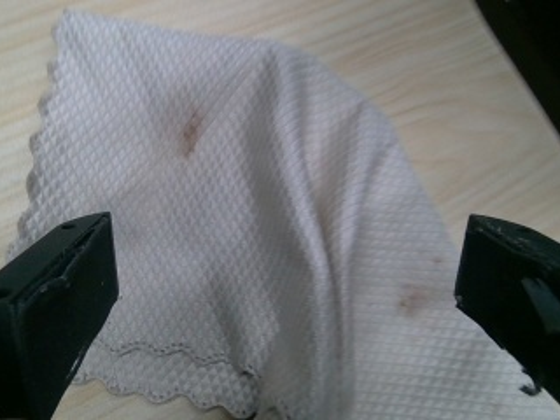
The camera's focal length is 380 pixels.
Input: Estimate, in the real 3D scene, the distance from pixel [424, 373] to the cloth @ [247, 175].
Output: 3.6 inches.
Input: How far back from the lens is the cloth @ [247, 175]?
Output: 5.4 inches.
Input: How far off is pixel [156, 191] from whoever took this picture?
Output: 5.3 inches.
